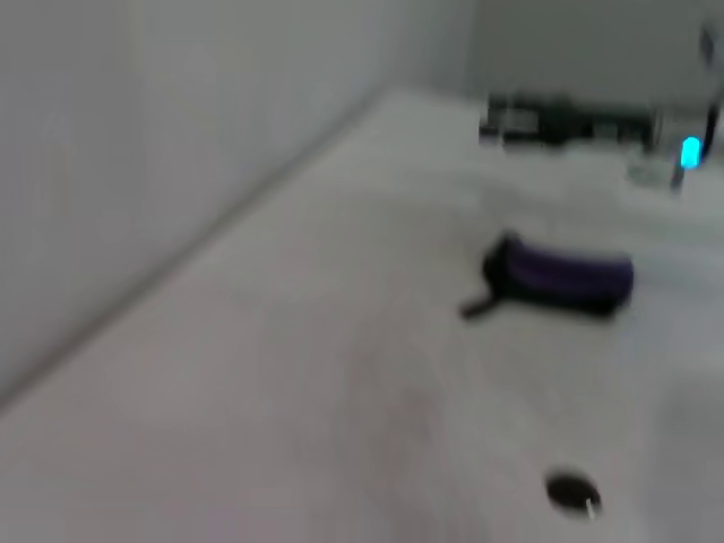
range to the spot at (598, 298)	60cm
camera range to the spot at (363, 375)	54cm
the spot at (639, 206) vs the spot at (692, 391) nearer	the spot at (692, 391)
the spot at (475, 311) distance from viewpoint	60cm
